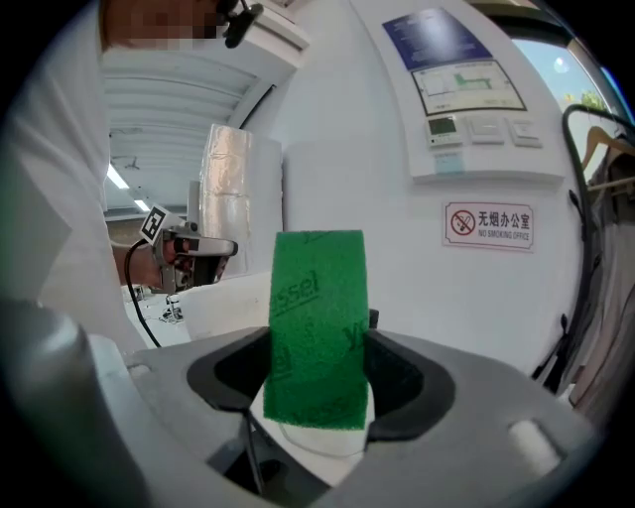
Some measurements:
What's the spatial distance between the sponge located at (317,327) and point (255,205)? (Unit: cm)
Around 67.2 centimeters.
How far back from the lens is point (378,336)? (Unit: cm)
That's 7.7 centimeters.
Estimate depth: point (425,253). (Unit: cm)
37.6 centimeters or so.
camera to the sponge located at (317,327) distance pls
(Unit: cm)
9.2 centimeters.
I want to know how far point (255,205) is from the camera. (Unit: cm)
Depth: 63.7 centimeters.
